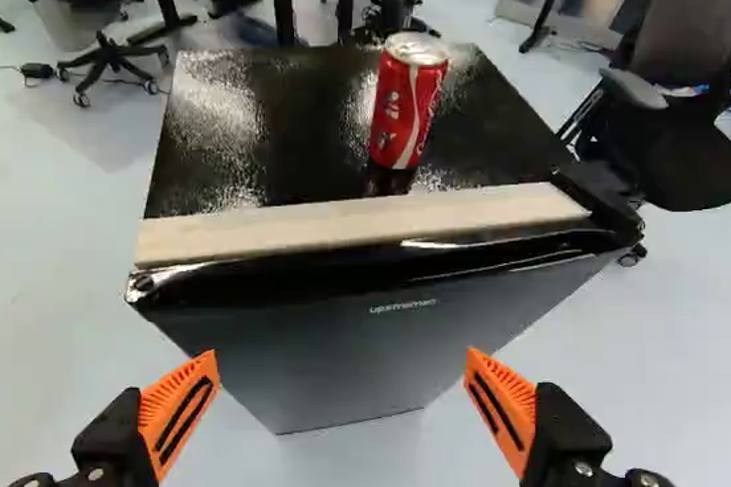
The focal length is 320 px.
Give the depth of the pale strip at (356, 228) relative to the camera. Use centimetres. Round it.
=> 29
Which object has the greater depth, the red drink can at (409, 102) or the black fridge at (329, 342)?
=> black fridge
